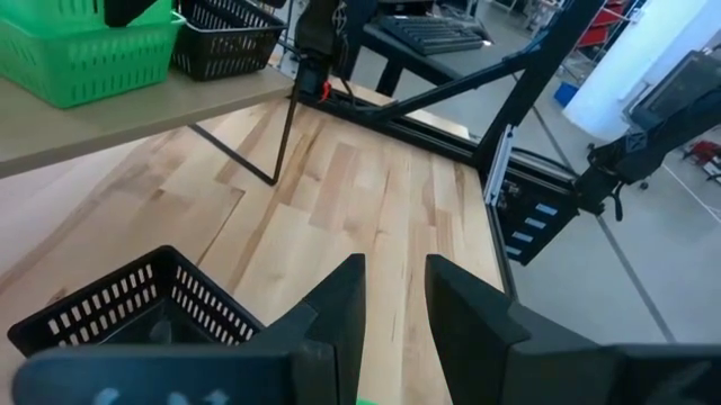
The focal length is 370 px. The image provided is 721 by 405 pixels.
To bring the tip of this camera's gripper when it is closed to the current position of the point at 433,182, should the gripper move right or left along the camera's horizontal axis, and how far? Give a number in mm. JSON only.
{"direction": "right", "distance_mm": 111}

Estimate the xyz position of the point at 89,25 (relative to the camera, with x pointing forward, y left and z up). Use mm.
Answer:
(226, 172, 114)

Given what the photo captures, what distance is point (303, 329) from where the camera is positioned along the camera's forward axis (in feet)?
0.206

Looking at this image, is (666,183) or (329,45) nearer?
(329,45)

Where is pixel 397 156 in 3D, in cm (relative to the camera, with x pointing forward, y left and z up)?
(65.6, -6.0, 8.9)

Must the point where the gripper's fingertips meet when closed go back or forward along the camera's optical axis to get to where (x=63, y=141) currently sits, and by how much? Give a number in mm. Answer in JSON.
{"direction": "forward", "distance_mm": 122}

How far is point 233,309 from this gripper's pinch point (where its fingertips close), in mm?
222

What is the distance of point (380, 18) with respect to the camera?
39.74 inches

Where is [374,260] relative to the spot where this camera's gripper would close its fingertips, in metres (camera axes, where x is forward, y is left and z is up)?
(0.343, -0.004, -0.048)

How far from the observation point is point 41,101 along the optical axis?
0.246m

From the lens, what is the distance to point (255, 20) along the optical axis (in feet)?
1.268

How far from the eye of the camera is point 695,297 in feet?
7.631

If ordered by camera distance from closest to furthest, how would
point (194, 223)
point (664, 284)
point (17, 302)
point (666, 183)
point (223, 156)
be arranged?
point (17, 302) < point (194, 223) < point (223, 156) < point (664, 284) < point (666, 183)

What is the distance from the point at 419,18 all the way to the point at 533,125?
282.4cm

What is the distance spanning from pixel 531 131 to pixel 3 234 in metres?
3.648

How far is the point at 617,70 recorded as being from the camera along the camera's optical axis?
10.571 feet

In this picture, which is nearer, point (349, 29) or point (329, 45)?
point (329, 45)

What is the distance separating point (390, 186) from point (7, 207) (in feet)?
1.479

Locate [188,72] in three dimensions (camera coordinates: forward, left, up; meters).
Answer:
(0.330, 0.159, 0.122)

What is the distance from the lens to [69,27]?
218mm

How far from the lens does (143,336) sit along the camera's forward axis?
0.300 meters

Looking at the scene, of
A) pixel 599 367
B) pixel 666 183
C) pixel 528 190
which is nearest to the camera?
pixel 599 367

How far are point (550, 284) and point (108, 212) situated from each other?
80.37 inches

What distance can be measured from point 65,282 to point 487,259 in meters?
0.489

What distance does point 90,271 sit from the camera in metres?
0.325

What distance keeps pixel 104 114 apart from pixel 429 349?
0.360 meters

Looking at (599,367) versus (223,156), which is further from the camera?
(223,156)
